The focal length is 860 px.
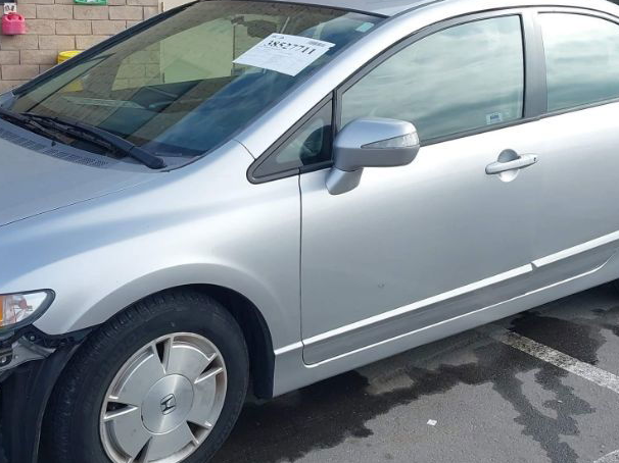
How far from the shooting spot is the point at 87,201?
2596 mm

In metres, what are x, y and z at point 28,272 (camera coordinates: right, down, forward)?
(-0.79, 0.12, 2.37)

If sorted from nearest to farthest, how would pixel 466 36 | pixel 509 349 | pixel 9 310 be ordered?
pixel 9 310 → pixel 466 36 → pixel 509 349

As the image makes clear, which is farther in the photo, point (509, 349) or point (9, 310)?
point (509, 349)

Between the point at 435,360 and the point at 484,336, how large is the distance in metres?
0.43

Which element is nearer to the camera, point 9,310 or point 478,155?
point 9,310

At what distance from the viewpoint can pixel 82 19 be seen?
9.83 m

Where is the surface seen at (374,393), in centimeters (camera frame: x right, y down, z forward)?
(27, 68, 366)

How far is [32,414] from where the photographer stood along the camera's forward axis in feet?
8.05

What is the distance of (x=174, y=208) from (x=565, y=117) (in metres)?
1.96

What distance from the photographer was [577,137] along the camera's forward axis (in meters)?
3.83

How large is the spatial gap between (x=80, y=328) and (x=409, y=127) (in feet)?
4.16

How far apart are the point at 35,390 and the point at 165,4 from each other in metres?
8.63

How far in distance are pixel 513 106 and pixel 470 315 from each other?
0.89 metres

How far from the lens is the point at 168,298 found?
265 centimetres

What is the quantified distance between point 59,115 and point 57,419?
1322 mm

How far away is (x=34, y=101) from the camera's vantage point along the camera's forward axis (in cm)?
358

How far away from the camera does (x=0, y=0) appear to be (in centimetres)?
928

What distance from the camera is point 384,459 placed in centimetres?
318

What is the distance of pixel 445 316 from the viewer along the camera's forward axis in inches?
139

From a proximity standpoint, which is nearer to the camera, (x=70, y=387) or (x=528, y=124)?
(x=70, y=387)

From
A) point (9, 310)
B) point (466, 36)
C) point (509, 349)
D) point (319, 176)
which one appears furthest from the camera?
point (509, 349)

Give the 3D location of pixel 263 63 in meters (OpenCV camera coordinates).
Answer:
(-0.18, -0.63, 3.25)
